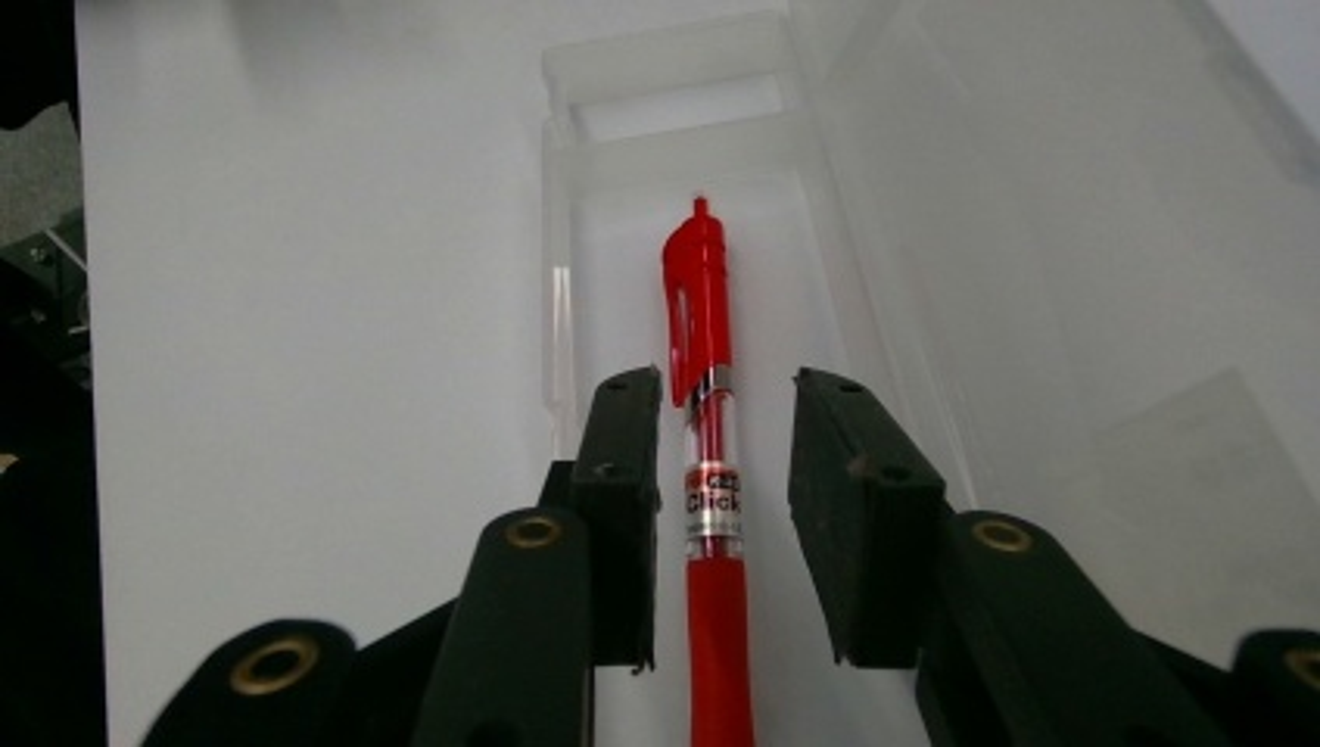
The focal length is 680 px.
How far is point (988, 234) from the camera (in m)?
0.171
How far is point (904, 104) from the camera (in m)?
0.196
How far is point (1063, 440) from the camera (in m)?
0.145
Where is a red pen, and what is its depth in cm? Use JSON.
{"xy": [695, 247], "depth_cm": 16.5}
